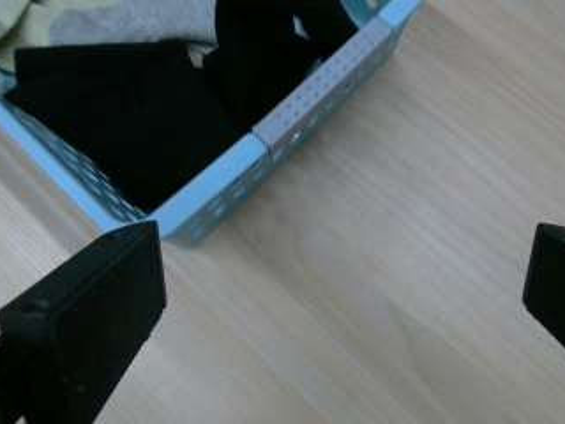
depth to the point at (373, 154) (inches): 9.4
distance from camera to the point at (338, 299) (inches): 8.6
camera-to-point at (481, 359) distance (inches): 8.1
the point at (549, 407) depth from viewpoint (inches): 7.8
camera-to-point at (403, 188) distance (inches): 9.2
